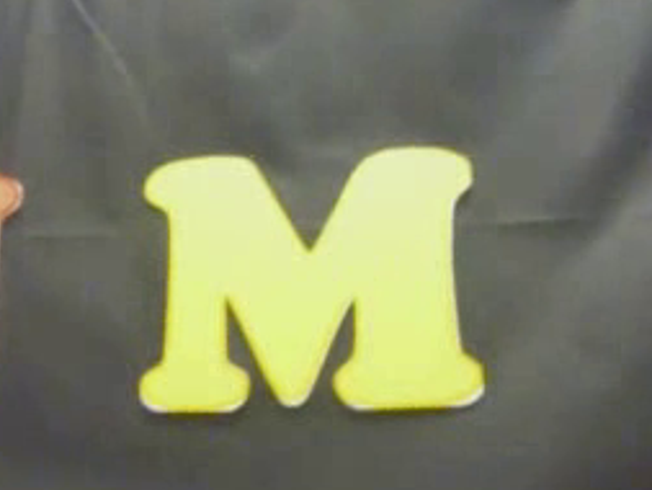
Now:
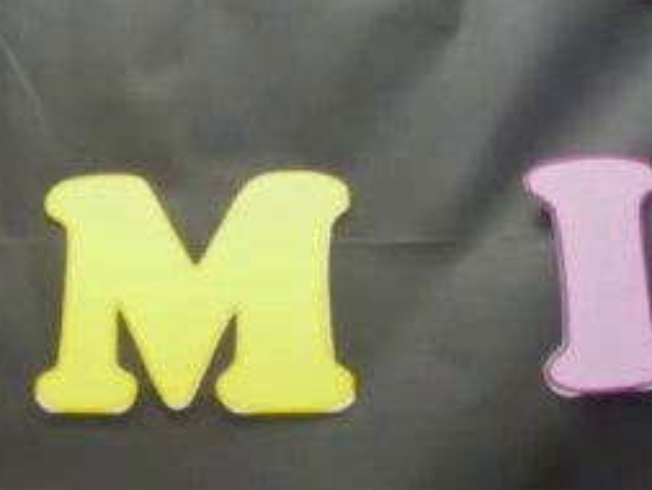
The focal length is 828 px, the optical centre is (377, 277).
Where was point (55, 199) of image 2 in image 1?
[155, 185]
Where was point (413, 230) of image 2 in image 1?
[542, 208]
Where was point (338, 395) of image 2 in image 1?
[466, 388]
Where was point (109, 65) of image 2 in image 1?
[206, 42]
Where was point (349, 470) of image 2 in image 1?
[478, 468]
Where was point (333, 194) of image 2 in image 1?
[455, 171]
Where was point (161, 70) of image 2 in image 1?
[262, 45]
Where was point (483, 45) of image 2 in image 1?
[606, 8]
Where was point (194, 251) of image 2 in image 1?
[307, 236]
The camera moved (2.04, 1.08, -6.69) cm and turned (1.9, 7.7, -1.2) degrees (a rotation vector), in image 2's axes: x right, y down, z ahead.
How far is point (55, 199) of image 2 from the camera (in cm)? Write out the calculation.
Match in image 1: (155, 185)
Lens distortion: too large to triangulate
Depth by eye ≈ 91.5 cm
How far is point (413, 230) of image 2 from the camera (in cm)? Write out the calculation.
Match in image 1: (542, 208)
Lens distortion: too large to triangulate
Depth by eye ≈ 95.2 cm
